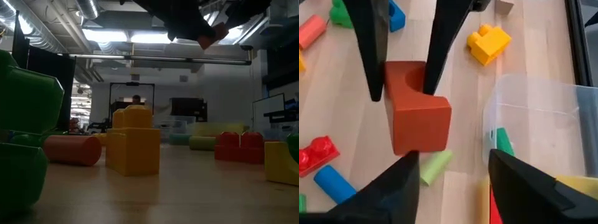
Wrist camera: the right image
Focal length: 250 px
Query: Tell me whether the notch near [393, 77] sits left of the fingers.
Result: yes
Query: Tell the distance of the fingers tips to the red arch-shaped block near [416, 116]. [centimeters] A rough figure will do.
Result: 3 centimetres
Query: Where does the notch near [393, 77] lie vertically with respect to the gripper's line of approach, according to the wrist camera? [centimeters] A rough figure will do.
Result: up: 3 centimetres
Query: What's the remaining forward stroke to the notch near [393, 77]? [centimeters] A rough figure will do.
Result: 5 centimetres
